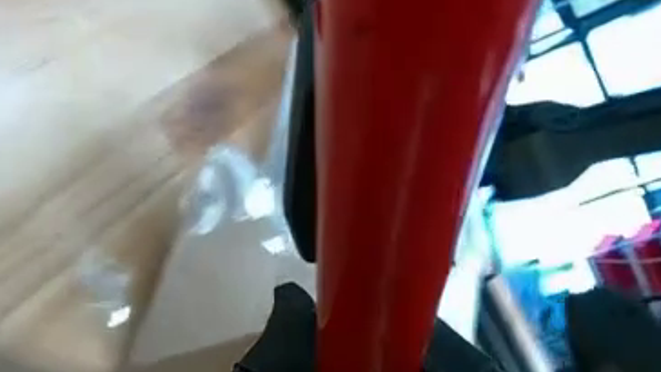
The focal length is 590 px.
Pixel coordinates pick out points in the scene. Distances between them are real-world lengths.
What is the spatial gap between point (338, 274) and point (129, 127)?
0.900 feet

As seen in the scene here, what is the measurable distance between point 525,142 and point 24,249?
421 millimetres

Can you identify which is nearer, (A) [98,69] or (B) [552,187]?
(A) [98,69]

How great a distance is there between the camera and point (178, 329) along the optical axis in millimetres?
287

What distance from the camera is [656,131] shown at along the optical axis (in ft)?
1.604

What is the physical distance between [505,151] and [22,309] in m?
0.425

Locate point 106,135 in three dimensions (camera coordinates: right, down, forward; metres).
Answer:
(-0.113, -0.025, 0.293)

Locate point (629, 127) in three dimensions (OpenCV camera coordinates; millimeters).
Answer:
(243, -46, 496)

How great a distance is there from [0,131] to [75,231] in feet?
0.171

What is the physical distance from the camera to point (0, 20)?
26.3 cm

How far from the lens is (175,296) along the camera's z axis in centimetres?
29.4

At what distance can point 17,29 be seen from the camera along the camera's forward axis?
26.9 cm

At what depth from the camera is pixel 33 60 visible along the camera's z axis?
0.888ft

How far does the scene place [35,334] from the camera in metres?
0.222

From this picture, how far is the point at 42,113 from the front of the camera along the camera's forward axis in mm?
265

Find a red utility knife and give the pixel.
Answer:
(413, 115)

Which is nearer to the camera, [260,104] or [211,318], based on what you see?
[211,318]

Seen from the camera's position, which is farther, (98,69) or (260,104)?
(260,104)
